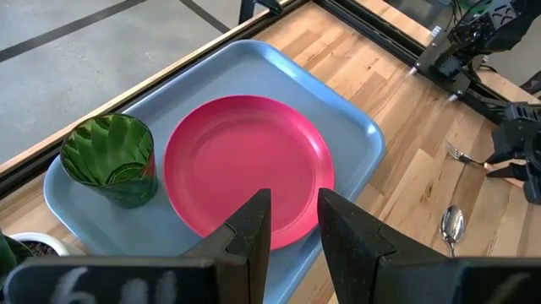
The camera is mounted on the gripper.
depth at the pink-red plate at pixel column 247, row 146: 446 millimetres
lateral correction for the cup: 209 millimetres to the left
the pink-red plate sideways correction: 52 millimetres to the left
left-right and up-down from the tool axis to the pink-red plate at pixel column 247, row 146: 52 millimetres to the left, 85 millimetres down
